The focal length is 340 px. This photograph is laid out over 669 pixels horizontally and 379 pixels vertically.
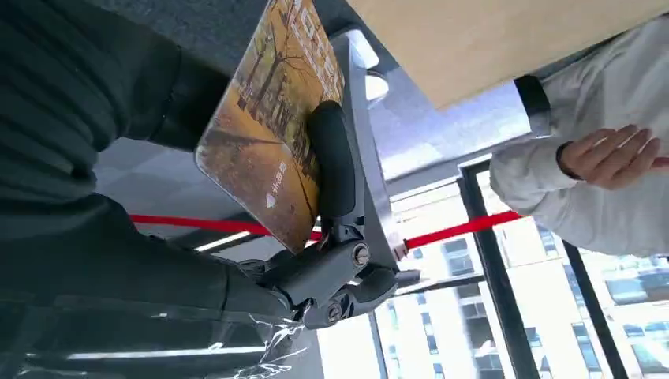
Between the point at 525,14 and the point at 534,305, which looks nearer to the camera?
the point at 525,14

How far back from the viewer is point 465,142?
9.193 feet

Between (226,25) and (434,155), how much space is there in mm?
2160

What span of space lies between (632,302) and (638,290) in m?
0.10

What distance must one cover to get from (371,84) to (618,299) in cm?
258.0

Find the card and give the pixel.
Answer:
[269,118]

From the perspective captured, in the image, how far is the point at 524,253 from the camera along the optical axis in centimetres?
304.3

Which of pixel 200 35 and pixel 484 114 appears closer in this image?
pixel 200 35

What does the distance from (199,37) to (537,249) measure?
10.048 ft

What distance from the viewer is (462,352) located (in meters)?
3.27

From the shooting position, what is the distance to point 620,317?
8.479ft

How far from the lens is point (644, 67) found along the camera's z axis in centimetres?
67.4

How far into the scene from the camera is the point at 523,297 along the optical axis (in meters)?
2.97

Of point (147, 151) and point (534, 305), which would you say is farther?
point (534, 305)

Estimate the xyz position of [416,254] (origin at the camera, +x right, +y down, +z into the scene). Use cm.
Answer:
(89.1, 68.8, 374.8)

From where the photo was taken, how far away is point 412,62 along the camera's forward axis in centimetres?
44.5

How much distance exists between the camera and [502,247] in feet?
10.33

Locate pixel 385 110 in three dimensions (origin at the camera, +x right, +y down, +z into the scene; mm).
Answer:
(305, -496, 2070)
